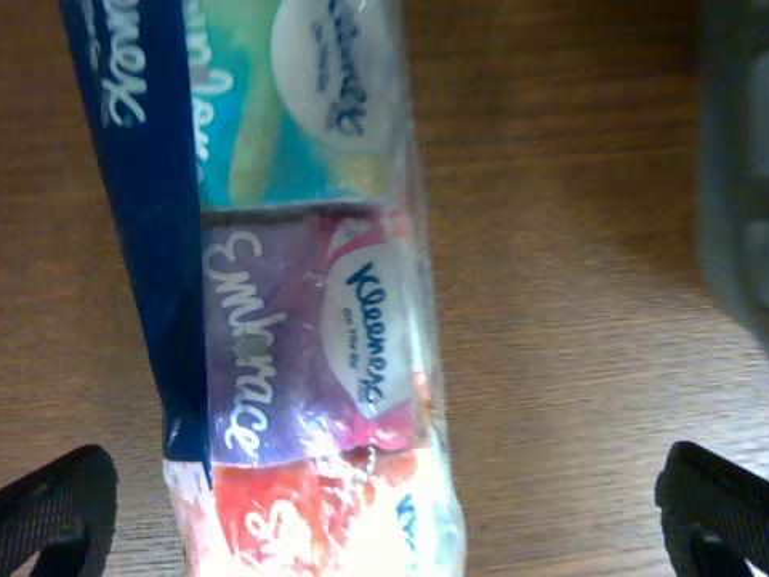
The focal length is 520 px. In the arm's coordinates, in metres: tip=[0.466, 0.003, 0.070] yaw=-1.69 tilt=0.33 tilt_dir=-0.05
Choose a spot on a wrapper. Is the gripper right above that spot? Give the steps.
Wrapper: pixel (247, 90)
Going straight down, the gripper lands at: (404, 429)
Gap right in the image ~ -0.031 m
Gap up in the image ~ 0.071 m
Image right, in the arm's axes = (cos(yaw), sin(yaw)) = (cos(-1.69), sin(-1.69)) = (-0.119, -0.993)
Image up, in the arm's axes = (-sin(yaw), cos(yaw)) = (0.993, -0.119)
Move = gap right * image right + gap up * image up = -0.031 * (-0.119, -0.993) + 0.071 * (0.993, -0.119) = (0.074, 0.022) m
New position = tip + move = (0.466, 0.003) + (0.074, 0.022) = (0.540, 0.025) m
Distance to move = sqrt(0.074**2 + 0.022**2) = 0.077 m
Lined up (within 0.02 m)? 0.077 >= 0.02, so no
